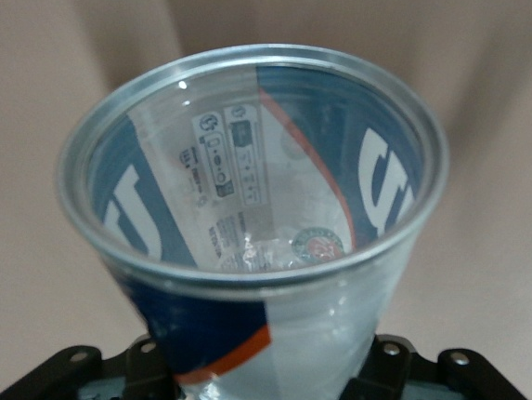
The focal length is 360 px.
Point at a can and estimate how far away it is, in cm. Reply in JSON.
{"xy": [253, 187], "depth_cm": 15.9}
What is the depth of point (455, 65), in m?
0.12
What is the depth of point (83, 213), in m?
0.10
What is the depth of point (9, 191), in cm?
14.7
